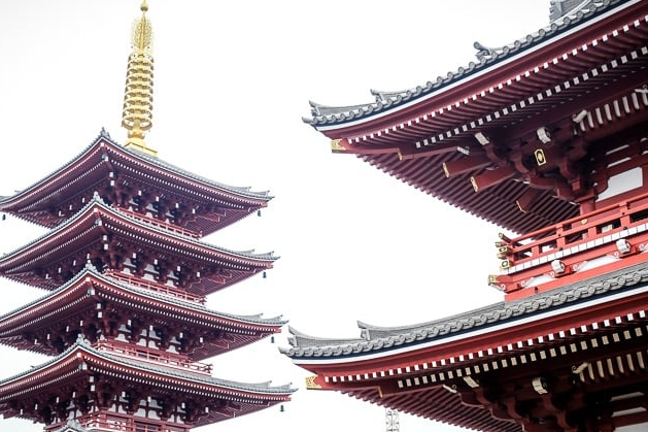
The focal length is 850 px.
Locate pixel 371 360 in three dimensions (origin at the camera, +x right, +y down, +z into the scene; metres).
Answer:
(0.73, 2.21, 13.04)

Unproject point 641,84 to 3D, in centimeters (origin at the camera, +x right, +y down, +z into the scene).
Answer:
(455, -189, 1229)

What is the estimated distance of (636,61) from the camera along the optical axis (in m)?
12.0

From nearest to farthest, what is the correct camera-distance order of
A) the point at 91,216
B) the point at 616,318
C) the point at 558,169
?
the point at 616,318 → the point at 558,169 → the point at 91,216

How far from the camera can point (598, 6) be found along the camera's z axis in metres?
11.5

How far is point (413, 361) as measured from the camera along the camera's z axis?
12.7 m

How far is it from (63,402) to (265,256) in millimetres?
10149

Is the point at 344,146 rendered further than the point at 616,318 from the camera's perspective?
Yes

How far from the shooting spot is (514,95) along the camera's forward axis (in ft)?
42.6

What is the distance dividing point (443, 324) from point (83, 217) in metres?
22.0

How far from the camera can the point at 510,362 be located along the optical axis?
1212 centimetres

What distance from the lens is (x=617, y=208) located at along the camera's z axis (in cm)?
1253

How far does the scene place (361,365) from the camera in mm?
13218

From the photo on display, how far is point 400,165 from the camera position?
49.0ft

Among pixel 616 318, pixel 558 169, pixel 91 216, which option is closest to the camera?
pixel 616 318

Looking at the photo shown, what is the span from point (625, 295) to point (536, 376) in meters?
2.40

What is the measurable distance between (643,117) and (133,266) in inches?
993

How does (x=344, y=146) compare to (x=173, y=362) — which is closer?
(x=344, y=146)

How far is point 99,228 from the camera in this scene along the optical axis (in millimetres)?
31915

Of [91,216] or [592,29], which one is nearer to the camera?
[592,29]

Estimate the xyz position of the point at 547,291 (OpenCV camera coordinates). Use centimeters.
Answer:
(330, 111, 1260)

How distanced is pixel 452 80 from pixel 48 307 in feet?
78.1

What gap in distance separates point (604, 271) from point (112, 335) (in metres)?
23.9
